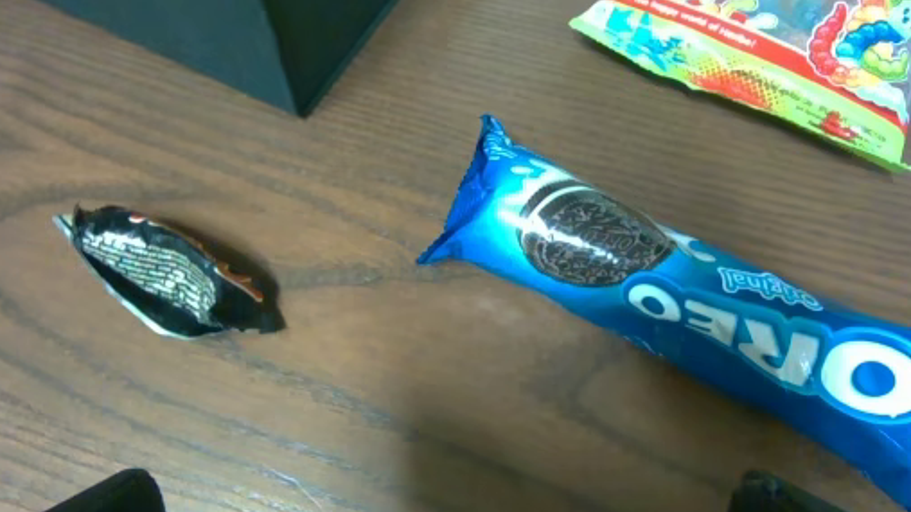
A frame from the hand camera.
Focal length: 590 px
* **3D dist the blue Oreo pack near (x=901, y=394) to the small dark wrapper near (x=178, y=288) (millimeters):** 219
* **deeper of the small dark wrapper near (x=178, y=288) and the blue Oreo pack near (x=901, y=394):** small dark wrapper
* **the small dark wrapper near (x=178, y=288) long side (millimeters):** 83
